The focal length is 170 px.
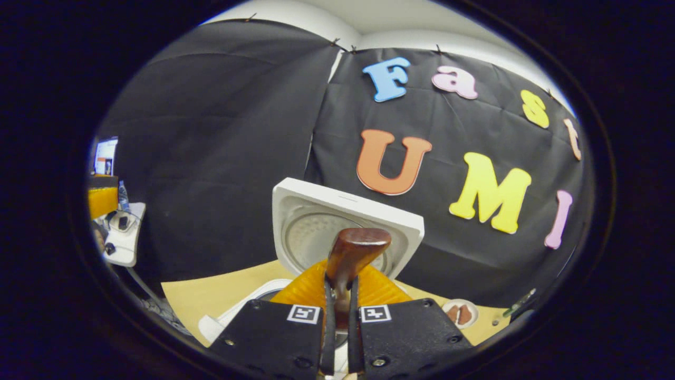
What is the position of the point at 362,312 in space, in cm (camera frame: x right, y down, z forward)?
(1.1, 6.5, 6.2)

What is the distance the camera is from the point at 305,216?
9.00 inches

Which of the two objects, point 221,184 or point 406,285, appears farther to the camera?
point 221,184

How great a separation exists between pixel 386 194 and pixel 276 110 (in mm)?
694

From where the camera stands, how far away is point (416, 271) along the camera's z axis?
603mm

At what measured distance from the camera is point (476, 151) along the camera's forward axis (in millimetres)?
514

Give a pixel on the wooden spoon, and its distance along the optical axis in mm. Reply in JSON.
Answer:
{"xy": [350, 253], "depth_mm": 82}

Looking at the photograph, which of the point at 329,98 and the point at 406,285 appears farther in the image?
the point at 329,98

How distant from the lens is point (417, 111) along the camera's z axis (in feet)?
2.080

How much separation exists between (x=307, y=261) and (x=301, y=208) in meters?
0.115

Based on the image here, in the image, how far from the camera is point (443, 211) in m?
0.583

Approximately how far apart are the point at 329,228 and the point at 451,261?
2.029 ft

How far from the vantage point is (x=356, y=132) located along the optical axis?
776mm

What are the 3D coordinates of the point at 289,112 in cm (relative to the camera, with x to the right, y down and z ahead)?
(-23.7, -44.7, 71.3)

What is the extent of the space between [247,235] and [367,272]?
36.43 inches

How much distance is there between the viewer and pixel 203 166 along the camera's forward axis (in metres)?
0.698

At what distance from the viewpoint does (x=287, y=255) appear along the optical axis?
26.4 cm

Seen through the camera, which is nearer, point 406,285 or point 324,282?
point 324,282
